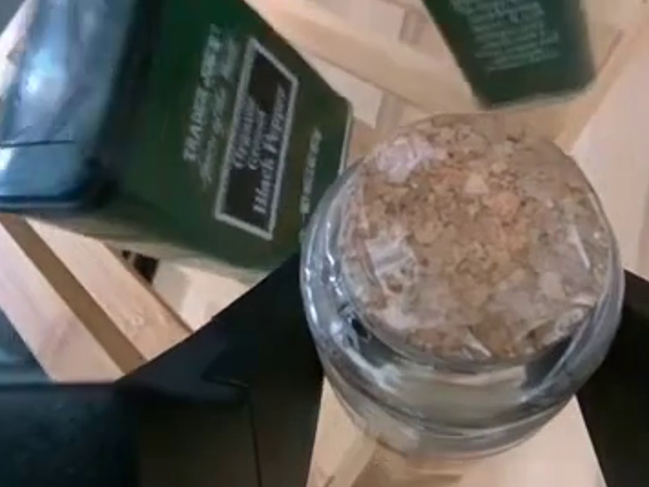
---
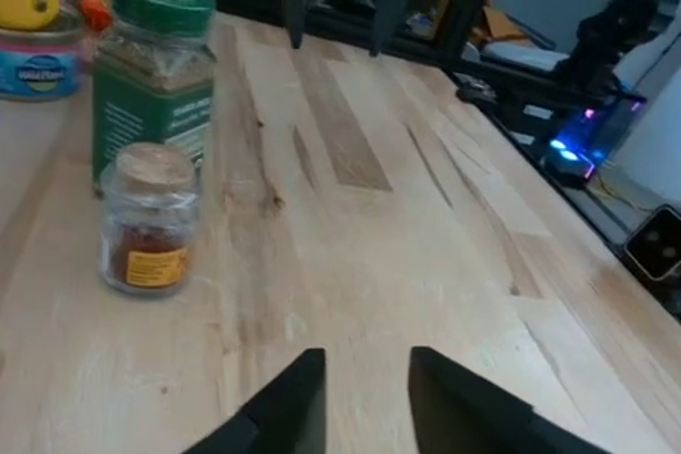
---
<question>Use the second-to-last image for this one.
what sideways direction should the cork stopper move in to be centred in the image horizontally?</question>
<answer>left</answer>
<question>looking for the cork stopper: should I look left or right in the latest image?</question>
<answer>left</answer>
